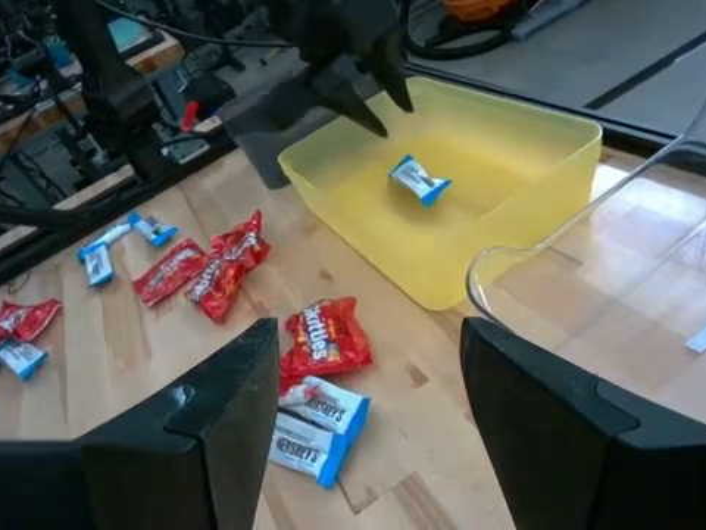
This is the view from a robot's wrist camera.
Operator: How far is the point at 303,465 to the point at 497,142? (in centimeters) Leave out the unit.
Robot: 34.5
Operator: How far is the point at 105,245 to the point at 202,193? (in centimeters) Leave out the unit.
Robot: 12.5
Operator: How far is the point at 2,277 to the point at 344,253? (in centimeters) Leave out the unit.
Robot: 44.1
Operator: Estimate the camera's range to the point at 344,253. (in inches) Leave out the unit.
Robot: 16.6
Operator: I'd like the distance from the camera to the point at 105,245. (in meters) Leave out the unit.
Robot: 0.540
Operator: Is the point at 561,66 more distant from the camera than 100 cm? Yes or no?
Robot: Yes.
